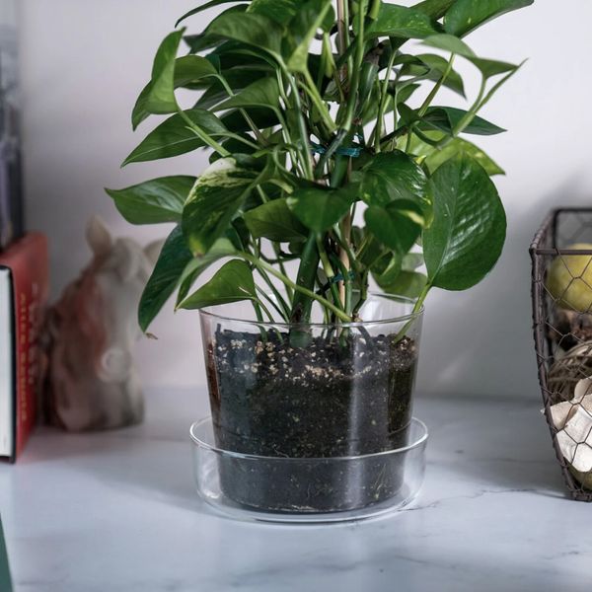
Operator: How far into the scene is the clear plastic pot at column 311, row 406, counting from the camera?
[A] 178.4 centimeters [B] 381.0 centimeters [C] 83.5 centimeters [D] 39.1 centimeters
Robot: [C]
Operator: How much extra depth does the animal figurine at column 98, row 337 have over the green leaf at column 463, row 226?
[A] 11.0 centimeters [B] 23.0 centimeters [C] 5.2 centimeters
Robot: [B]
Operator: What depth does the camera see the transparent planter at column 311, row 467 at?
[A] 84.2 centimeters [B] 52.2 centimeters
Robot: [A]
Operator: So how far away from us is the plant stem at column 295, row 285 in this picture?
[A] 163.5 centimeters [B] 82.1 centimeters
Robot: [B]
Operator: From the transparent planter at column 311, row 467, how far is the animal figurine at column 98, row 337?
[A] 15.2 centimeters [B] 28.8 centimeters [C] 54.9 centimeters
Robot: [B]
